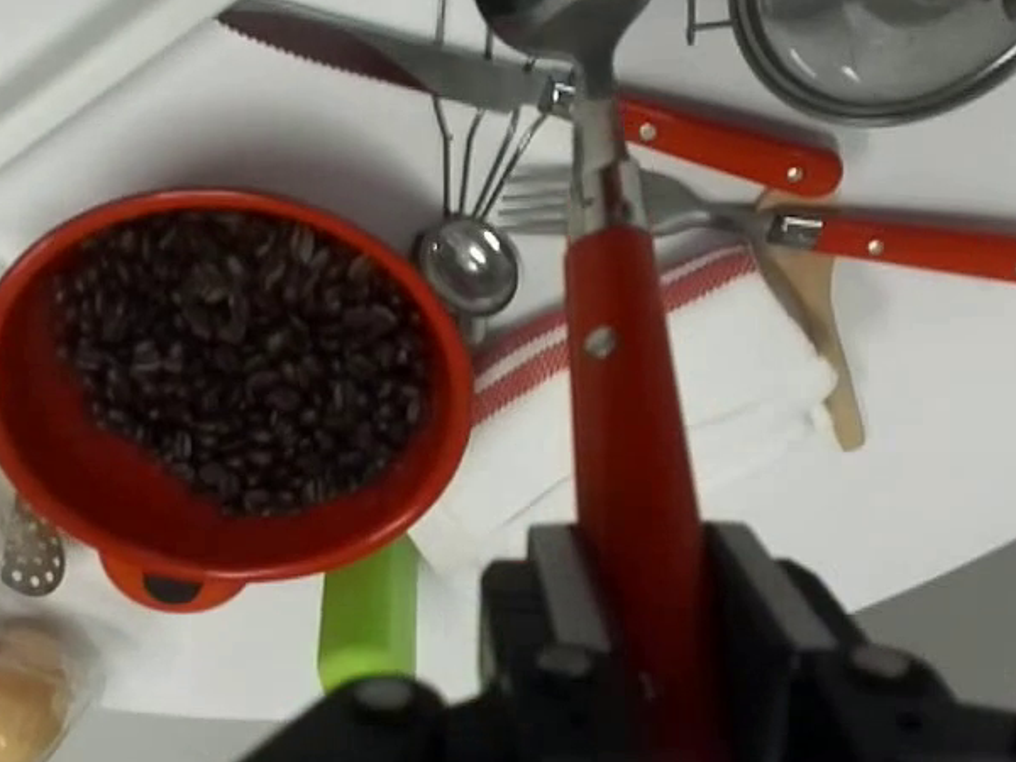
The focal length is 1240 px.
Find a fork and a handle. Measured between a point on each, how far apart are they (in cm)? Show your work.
Fork: at (960, 251), depth: about 41.5 cm
Handle: at (637, 505), depth: about 16.0 cm
Offset in the image plane: about 17.3 cm
Depth offset = 41.5 - 16.0 = 25.5 cm
Total distance = sqrt(offset in the image plane^2 + depth offset^2) = sqrt(17.3^2 + 25.5^2) = 30.8 cm
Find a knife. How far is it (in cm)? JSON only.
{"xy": [329, 39], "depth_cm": 37.8}
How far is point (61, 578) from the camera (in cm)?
53.3
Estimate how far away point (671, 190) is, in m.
0.41
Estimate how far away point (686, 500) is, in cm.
16.2
